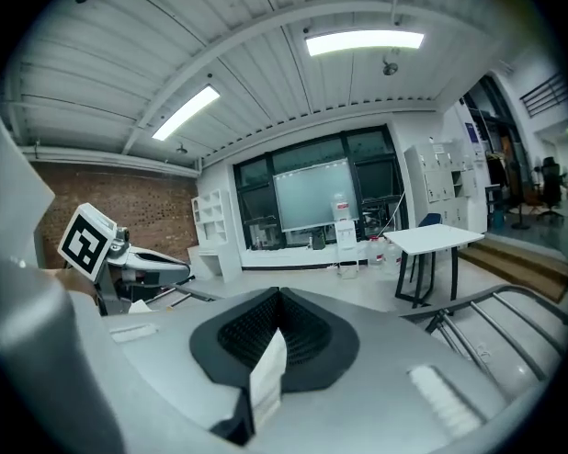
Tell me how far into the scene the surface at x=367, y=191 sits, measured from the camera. Roughly 94.7 inches.
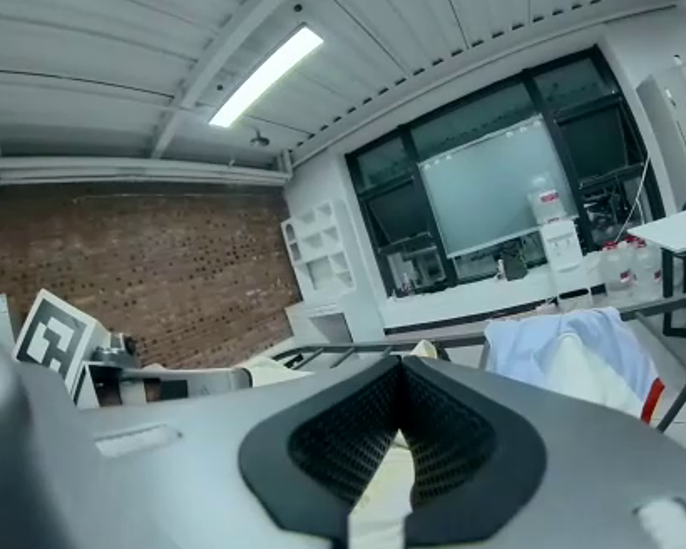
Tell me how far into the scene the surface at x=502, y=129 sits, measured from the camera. Roughly 84.2 inches.
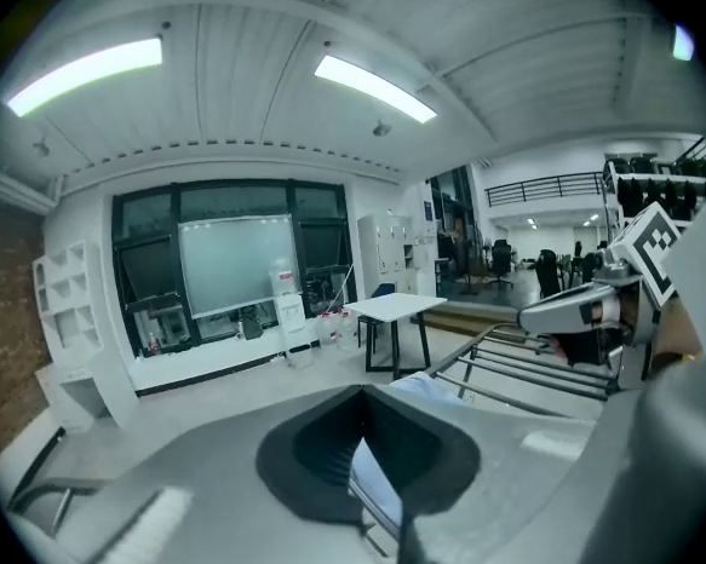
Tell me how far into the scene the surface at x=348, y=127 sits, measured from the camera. Roughly 77.4 inches.
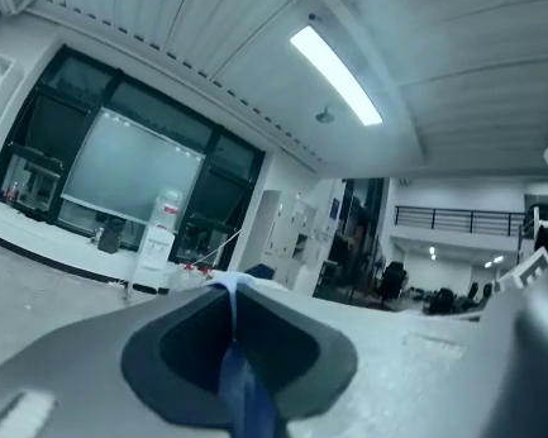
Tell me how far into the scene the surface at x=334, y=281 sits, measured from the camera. Roughly 183.7 inches.
